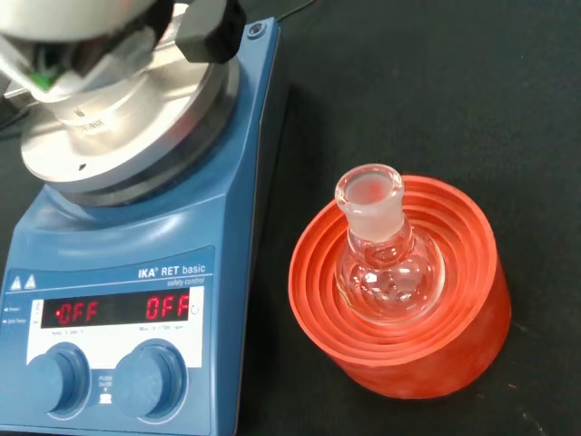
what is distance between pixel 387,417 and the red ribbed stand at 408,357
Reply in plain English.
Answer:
Roughly 5 cm.
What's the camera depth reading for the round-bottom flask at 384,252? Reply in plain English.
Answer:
Depth: 23 cm.
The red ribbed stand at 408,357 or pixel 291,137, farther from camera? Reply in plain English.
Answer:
Pixel 291,137.
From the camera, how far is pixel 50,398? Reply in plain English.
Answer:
Around 29 cm.
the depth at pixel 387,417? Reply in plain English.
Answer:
Close to 26 cm.
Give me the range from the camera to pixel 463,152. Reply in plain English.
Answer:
I'd say 32 cm.
